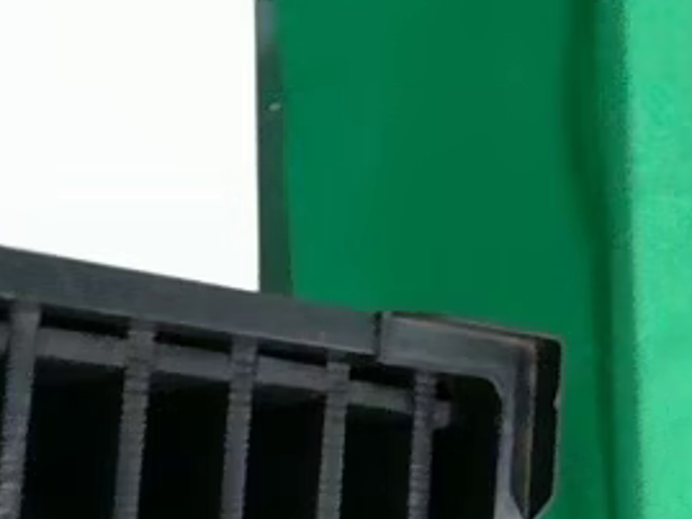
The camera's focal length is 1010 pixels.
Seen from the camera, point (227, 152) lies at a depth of 0.499m.
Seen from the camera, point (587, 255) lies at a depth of 0.730m.
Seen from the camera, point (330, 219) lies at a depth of 0.950m.
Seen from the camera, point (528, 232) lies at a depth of 0.769m.
